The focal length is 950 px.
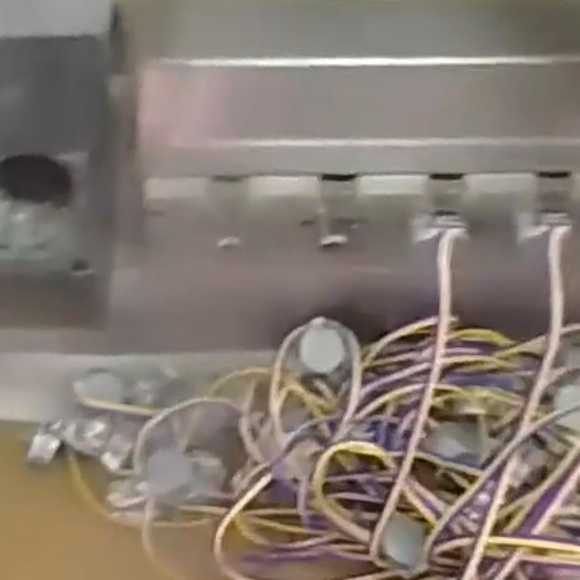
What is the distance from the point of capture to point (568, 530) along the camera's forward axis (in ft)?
1.584

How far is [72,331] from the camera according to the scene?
0.532m

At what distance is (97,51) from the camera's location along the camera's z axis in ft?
1.376

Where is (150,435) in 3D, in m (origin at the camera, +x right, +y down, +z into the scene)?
(-0.074, 0.078, 0.499)

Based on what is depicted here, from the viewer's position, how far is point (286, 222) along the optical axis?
0.407m

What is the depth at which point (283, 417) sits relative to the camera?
0.480m

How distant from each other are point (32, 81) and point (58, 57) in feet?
0.052

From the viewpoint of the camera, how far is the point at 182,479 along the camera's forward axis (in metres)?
0.467

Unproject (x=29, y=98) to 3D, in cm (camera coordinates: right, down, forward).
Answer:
(-11.2, -8.2, 40.6)

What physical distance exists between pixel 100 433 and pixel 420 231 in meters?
0.205

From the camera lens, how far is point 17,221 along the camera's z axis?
0.430 m

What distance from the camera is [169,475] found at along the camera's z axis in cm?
46.6

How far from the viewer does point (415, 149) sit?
40.6 centimetres

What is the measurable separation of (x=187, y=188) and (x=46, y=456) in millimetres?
182

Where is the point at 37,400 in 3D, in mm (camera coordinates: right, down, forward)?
(-139, 61, 513)
